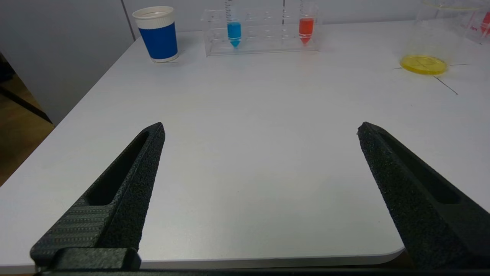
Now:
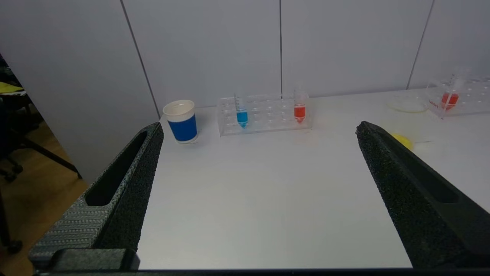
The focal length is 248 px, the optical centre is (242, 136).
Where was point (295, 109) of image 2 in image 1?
[301, 21]
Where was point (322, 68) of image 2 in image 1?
out of view
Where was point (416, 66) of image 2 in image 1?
out of view
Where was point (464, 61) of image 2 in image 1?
out of view
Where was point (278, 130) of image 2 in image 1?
[279, 51]
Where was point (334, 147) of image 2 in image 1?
[347, 67]
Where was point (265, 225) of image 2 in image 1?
[259, 143]
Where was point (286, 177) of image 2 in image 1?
[288, 95]
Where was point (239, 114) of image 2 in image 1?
[230, 26]
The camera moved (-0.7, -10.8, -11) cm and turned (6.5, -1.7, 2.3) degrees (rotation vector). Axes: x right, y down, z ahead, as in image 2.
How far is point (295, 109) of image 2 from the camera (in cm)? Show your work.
In image 1: (301, 21)
Lens distortion: small
Corrected for the turn = (301, 21) rotated by (-6.5, 1.7, -2.3) degrees = (302, 51)
Shift in y = 51 - 109 = -58 px
Pixels from centre = 51 - 136 = -85 px
Depth = (focal length · move down - pixels from centre · move ahead) / shift = (248 · (-10.8) - (-85) · (-11)) / (-58) = (-2678.4 - 935) / (-58) = -3613.4 / (-58) = 62.3 cm
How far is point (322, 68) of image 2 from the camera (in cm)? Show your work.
In image 1: out of view, so can't triangulate
Depth ≈ 73.5 cm
